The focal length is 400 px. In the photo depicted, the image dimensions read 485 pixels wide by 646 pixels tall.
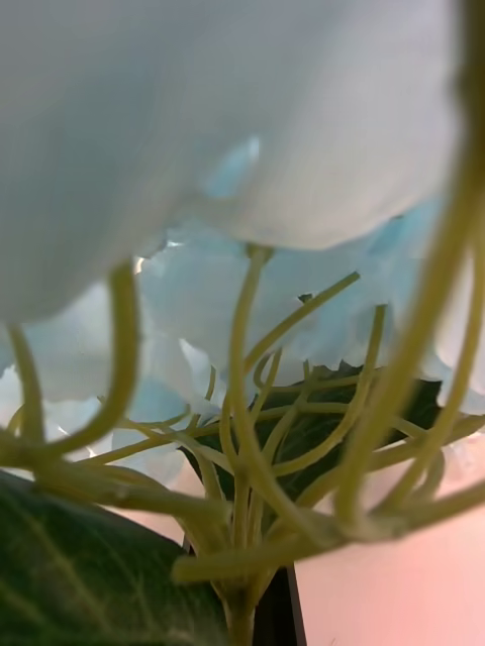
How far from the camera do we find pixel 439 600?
219 millimetres

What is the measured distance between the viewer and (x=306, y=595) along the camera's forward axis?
205mm

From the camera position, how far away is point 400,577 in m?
0.219

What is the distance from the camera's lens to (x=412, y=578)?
0.220 m

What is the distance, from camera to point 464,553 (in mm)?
232

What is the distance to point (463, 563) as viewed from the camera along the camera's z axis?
229 millimetres

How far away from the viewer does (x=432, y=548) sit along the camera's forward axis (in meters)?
0.229

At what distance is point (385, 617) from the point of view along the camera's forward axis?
21.0 centimetres

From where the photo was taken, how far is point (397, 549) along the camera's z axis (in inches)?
8.82
